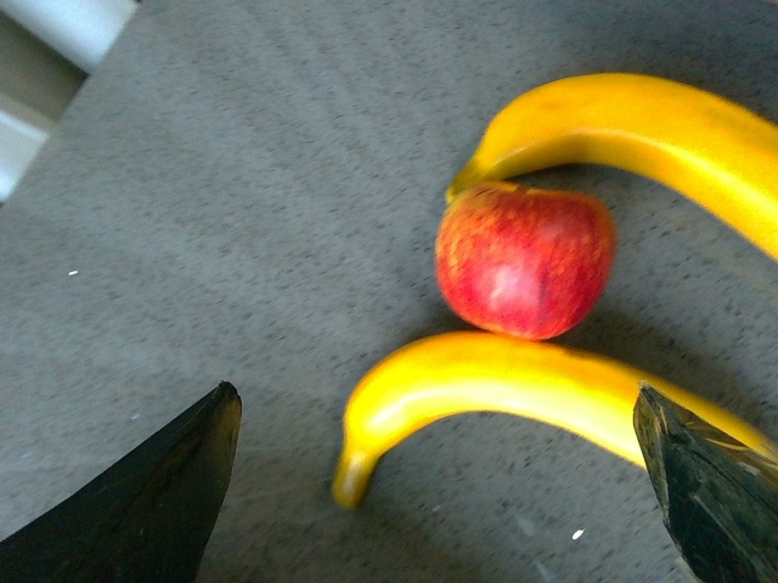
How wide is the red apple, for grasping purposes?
6.9 cm.
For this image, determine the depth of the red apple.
18.3 cm.
